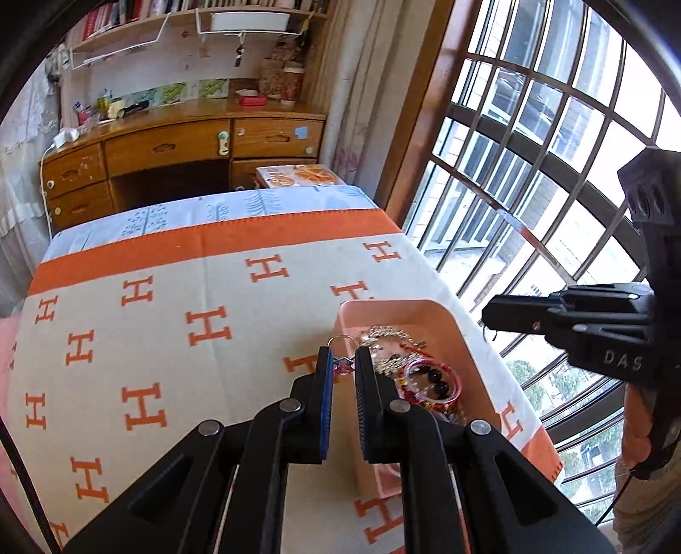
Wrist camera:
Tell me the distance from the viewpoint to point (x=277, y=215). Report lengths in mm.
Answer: Approx. 402 mm.
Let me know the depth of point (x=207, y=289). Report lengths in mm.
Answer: Approx. 280 mm.
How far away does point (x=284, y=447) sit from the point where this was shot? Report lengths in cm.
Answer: Approx. 6.4 cm.
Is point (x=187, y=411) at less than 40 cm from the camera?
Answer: Yes.
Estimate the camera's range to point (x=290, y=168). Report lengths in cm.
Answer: Approx. 77.9 cm.
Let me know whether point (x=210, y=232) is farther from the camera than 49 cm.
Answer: No.
